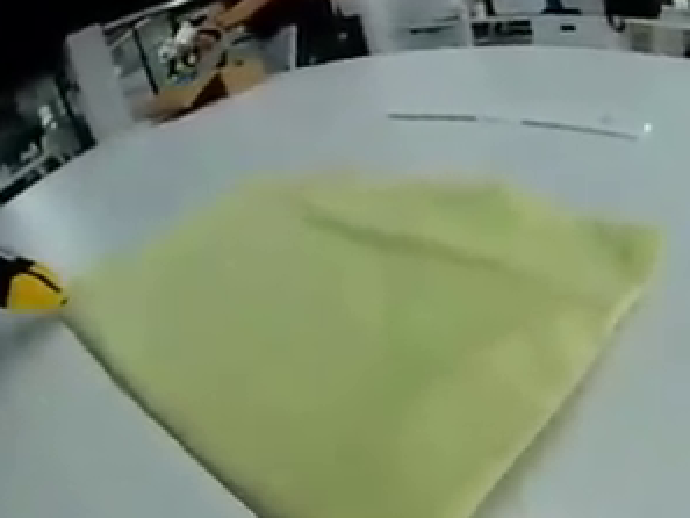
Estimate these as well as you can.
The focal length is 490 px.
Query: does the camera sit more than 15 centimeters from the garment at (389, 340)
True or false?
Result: true
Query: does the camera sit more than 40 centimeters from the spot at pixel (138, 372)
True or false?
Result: false
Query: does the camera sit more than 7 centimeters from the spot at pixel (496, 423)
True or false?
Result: true
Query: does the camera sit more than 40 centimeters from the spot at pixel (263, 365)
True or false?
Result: false
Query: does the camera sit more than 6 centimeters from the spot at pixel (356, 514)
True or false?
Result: true
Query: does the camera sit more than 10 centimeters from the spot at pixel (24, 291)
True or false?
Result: true
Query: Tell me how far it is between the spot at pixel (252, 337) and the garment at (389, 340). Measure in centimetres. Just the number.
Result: 7.0
